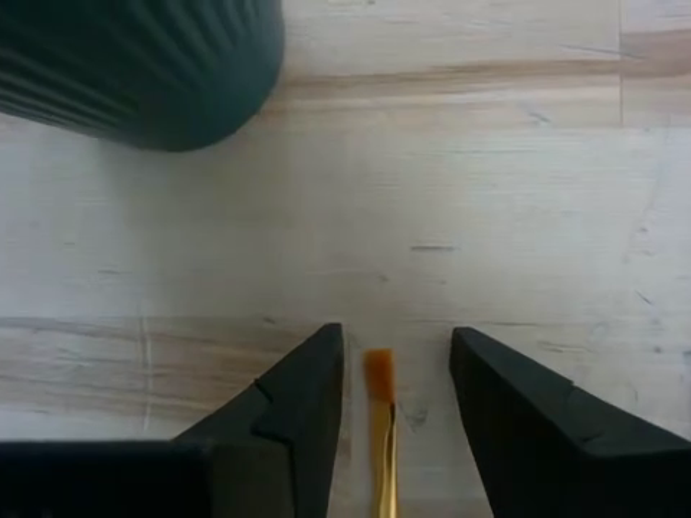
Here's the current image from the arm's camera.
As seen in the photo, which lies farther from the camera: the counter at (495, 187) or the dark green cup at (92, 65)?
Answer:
the counter
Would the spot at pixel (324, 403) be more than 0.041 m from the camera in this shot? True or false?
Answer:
true
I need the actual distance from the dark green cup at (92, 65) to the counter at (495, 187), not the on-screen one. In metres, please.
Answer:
0.080 m
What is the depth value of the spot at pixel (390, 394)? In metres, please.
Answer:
0.106 m
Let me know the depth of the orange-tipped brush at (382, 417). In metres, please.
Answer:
0.106 m
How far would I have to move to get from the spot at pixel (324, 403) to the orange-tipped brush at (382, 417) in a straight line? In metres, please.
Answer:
0.031 m
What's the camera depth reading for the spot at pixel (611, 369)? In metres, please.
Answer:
0.102 m
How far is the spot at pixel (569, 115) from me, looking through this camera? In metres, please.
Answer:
0.104 m
